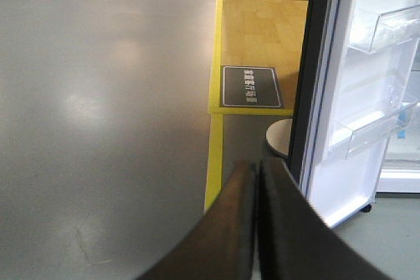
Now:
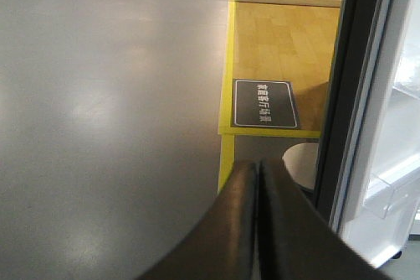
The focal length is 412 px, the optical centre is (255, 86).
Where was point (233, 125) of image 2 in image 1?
[221, 105]
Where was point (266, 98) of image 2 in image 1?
[252, 82]
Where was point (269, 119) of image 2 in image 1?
[255, 100]
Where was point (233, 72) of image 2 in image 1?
[221, 60]
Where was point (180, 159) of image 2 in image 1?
[172, 135]
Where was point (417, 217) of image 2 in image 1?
[383, 175]
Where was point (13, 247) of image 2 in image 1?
[24, 209]
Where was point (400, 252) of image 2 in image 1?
[369, 206]
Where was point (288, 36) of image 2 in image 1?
[272, 27]
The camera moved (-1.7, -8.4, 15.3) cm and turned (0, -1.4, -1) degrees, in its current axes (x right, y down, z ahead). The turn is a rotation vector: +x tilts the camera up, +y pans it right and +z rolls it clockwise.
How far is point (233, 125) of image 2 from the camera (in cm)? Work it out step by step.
Same point in image 1: (221, 105)
Lens distortion: small
With the camera's turn undone = (221, 105) rotated by (0, 1.4, 1) degrees = (231, 104)
Shift in y = 104 − 125 = -21 px
Pixels from centre = 104 − 86 = 18 px
Depth = (focal length × move down − pixels from centre × move ahead) / shift = (412 × (-8.4) − 18 × 15.3) / (-21) = (-3460.8 − 275.4) / (-21) = -3736.2 / (-21) = 177.9 cm
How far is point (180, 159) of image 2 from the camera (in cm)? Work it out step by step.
Same point in image 1: (172, 135)
Lens distortion: small
With the camera's turn undone = (172, 135) rotated by (0, 1.4, 1) degrees = (182, 133)
Shift in y = 133 − 159 = -26 px
Pixels from centre = 133 − 86 = 47 px
Depth = (focal length × move down − pixels from centre × move ahead) / shift = (412 × (-8.4) − 47 × 15.3) / (-26) = (-3460.8 − 719.1) / (-26) = -4179.9 / (-26) = 160.8 cm
